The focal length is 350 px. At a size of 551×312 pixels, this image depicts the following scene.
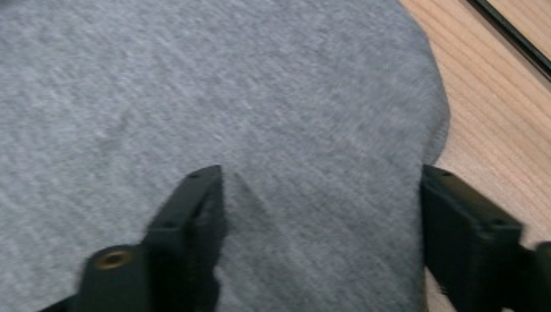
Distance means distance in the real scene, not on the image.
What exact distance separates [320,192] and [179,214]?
1.47 inches

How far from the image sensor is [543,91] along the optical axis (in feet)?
0.381

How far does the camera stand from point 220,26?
110 mm

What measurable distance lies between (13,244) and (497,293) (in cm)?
11.7

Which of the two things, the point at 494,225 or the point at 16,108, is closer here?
the point at 494,225

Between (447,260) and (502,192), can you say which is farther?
(502,192)

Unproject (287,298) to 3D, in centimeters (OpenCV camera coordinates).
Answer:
(0.3, 3.5, 8.3)

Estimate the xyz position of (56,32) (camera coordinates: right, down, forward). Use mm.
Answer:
(-69, -39, 111)

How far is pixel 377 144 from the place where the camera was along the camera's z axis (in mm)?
93

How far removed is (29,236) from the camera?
0.306 feet

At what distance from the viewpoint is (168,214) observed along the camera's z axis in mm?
70

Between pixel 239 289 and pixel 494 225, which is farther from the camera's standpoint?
pixel 239 289

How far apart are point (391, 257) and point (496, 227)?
28mm

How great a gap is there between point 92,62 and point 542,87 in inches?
5.86

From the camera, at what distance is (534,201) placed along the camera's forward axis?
105mm

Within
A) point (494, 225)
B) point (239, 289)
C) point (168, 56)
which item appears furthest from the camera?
point (168, 56)

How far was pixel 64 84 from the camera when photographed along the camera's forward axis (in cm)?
10.4

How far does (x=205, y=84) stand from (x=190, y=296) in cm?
6.0

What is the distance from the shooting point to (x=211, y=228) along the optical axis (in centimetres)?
7.7

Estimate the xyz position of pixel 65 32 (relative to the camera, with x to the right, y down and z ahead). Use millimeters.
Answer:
(-66, -39, 111)

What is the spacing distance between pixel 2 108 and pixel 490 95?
0.154 metres

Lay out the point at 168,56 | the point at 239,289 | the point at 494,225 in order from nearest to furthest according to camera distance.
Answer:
the point at 494,225, the point at 239,289, the point at 168,56

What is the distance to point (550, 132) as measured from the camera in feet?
0.367
